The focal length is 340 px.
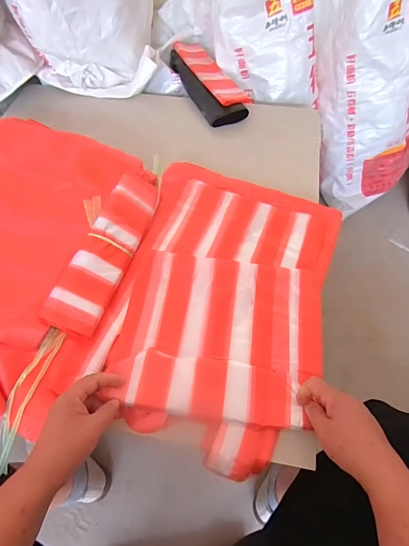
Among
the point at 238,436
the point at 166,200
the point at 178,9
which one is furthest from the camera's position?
the point at 178,9

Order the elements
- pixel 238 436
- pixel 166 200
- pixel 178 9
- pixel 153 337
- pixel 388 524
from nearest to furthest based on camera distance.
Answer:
pixel 388 524 < pixel 238 436 < pixel 153 337 < pixel 166 200 < pixel 178 9

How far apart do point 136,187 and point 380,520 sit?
0.585 metres

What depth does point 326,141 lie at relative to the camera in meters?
1.010

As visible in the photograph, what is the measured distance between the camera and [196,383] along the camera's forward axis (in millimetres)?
464

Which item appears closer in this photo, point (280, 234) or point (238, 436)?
point (238, 436)

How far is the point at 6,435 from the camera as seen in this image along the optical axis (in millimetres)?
460

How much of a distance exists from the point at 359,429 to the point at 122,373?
0.304 m

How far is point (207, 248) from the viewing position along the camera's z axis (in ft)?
1.978

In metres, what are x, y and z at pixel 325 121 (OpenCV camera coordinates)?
(0.352, -0.441, 0.976)

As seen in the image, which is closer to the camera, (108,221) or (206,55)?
(108,221)

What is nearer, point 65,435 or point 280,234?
point 65,435

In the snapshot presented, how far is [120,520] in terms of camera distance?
755 mm

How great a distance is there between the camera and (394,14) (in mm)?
759

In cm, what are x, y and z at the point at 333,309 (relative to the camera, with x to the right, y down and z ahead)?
(39.3, 10.9, 101.8)

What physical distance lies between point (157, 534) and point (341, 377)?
0.597m

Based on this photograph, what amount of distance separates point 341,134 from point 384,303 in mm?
520

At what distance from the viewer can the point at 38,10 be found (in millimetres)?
679

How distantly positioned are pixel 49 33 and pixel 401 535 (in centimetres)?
100.4

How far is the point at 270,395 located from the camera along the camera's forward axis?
465mm

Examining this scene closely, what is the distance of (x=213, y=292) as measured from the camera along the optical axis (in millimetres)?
536

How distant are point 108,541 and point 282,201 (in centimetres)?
81.1

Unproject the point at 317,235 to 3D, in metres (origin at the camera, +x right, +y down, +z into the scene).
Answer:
(0.204, -0.068, 0.603)
